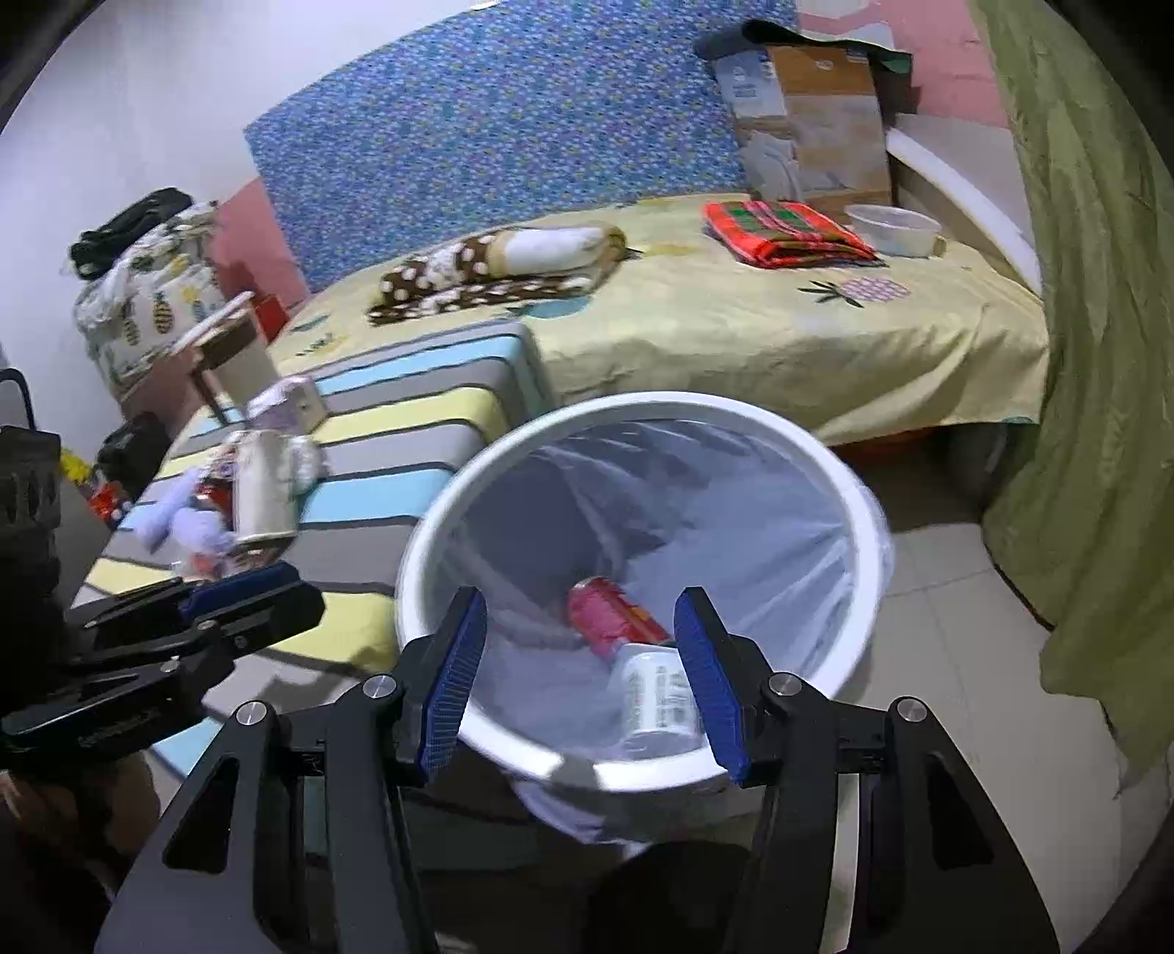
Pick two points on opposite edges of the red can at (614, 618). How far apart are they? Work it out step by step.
True size ≈ 4.6 cm
Endpoints: (587, 644), (632, 603)
Size in pixels = √((632 - 587)² + (644 - 603)²) = 61 px
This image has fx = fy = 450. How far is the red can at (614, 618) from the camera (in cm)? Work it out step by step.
Distance from the camera = focal length · true size / size in pixels = 450 · 4.6 / 61 = 33.9 cm
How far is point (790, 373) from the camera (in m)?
0.523
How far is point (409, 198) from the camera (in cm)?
123.4
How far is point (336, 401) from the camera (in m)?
0.440
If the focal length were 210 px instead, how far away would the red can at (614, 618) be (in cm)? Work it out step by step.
Distance from the camera = focal length · true size / size in pixels = 210 · 4.6 / 61 = 15.8 cm
